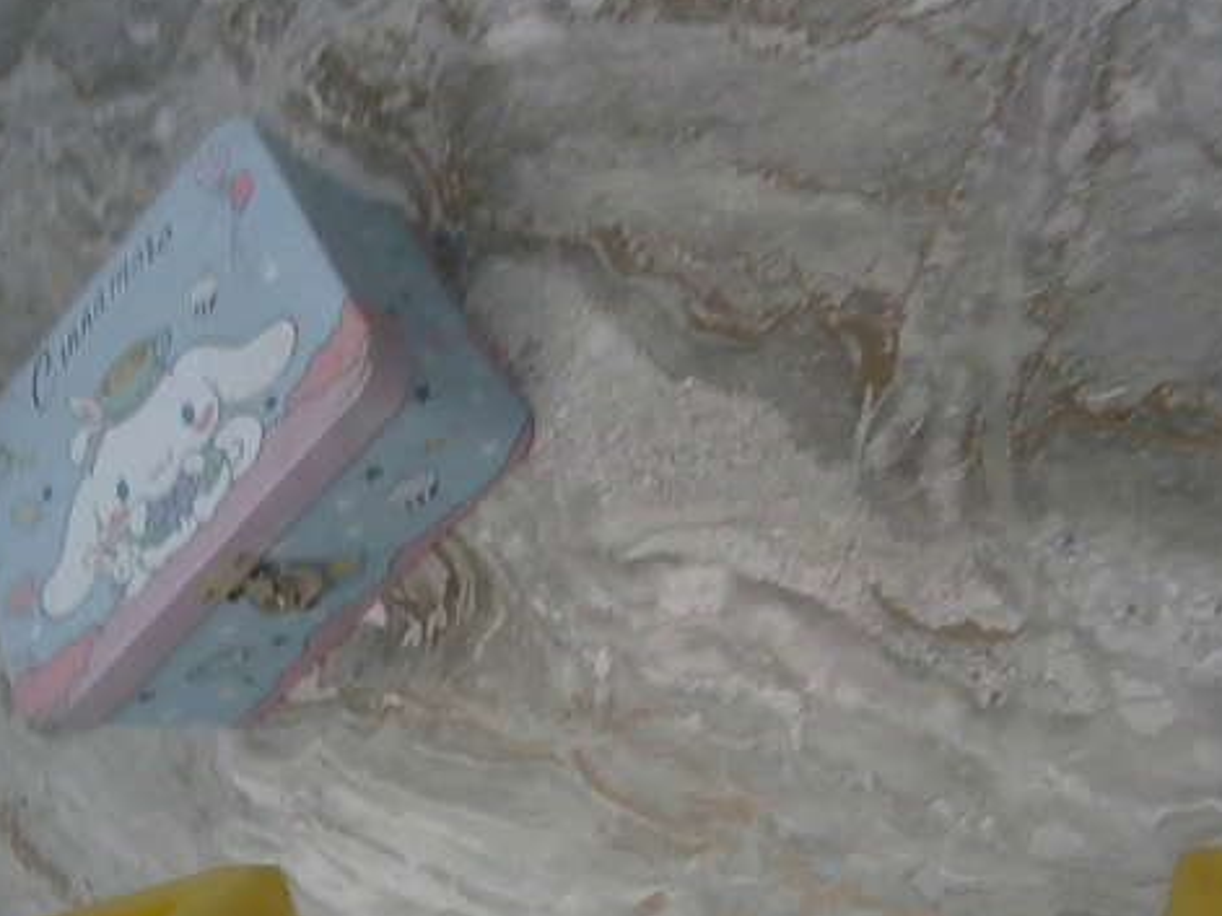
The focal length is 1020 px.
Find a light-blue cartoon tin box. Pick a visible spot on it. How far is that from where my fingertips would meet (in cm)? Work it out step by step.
Where the fingertips would meet: pixel (732, 905), depth ≈ 9.4 cm
Light-blue cartoon tin box: pixel (263, 411), depth ≈ 28.7 cm
Forward = object depth - fingertip depth = 28.7 - 9.4 = 19.3 cm
Right of the fingertips ≈ -13.1 cm
Down from the fingertips ≈ -6.7 cm
Total distance = √(forward² + right² + down²) = √(19.3² + (-13.1)² + (-6.7)²) = 24.3 cm
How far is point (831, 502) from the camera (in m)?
0.283
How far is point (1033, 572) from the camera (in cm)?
25.3
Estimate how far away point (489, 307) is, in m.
0.357
